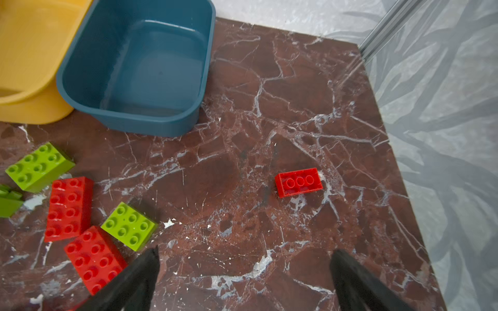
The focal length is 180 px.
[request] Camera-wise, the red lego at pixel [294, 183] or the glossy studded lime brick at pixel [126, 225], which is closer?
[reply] glossy studded lime brick
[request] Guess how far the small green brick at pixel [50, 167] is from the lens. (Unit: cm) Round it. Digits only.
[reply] 21
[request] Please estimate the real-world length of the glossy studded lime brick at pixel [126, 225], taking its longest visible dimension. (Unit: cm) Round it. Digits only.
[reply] 5
